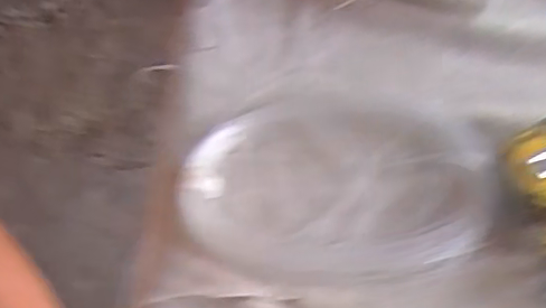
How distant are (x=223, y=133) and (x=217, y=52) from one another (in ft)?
0.298

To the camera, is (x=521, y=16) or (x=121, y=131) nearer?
(x=521, y=16)

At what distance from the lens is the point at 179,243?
433 millimetres

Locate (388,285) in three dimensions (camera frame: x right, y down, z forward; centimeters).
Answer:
(7.5, 8.6, 40.6)

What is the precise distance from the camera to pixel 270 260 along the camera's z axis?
1.374ft

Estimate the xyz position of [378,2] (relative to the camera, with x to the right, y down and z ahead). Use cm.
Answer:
(8.8, -12.5, 54.6)

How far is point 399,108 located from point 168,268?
20.5 cm

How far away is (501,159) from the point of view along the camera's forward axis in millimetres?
429

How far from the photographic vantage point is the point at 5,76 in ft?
5.221

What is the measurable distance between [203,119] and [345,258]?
0.172 metres

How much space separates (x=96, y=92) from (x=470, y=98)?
48.36 inches

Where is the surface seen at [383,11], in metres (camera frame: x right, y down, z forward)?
(0.091, -0.117, 0.542)

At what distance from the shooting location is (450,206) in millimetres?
428

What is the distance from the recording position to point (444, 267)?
0.414 m

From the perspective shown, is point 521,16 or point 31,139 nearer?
point 521,16

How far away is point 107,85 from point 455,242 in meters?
1.268

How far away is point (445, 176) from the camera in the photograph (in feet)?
1.448

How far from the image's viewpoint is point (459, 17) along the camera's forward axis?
20.81 inches

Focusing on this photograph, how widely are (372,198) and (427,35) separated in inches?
6.58

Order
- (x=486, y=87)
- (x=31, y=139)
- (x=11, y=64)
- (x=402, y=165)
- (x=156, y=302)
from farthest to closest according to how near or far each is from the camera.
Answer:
(x=11, y=64) → (x=31, y=139) → (x=486, y=87) → (x=402, y=165) → (x=156, y=302)

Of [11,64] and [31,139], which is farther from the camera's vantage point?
[11,64]

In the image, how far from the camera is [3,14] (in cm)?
169.9

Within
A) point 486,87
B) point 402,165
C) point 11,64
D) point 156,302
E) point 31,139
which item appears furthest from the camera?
point 11,64
